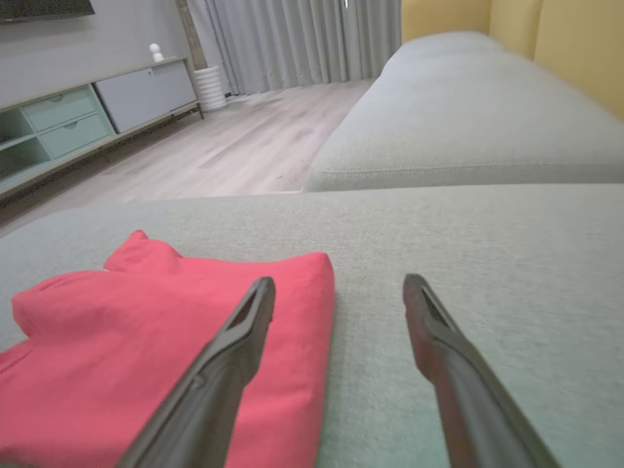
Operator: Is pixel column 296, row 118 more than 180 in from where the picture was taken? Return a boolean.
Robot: False
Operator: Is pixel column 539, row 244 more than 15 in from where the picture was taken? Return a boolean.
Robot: False
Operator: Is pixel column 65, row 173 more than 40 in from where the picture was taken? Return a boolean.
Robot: True
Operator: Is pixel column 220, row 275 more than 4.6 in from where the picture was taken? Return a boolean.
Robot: True
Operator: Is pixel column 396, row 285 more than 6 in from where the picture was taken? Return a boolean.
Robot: True
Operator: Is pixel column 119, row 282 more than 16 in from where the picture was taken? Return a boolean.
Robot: False
